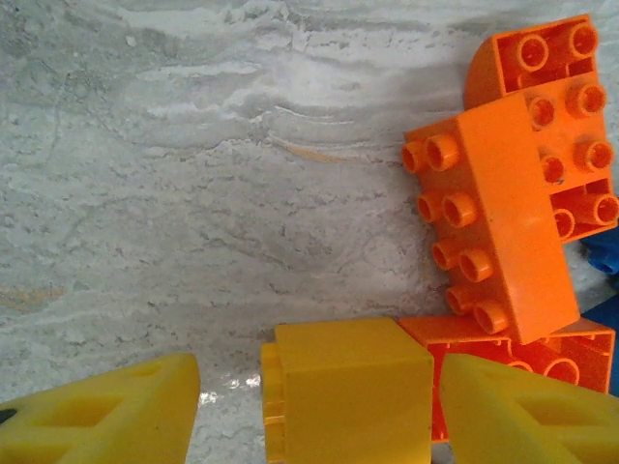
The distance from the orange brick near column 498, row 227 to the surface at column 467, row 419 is five centimetres.
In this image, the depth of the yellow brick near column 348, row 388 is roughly nine centimetres.
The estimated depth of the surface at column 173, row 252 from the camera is eleven centimetres.
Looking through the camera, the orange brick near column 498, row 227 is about ten centimetres away.
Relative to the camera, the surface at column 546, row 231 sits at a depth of ten centimetres.
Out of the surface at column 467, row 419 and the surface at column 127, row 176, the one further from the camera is the surface at column 127, row 176.
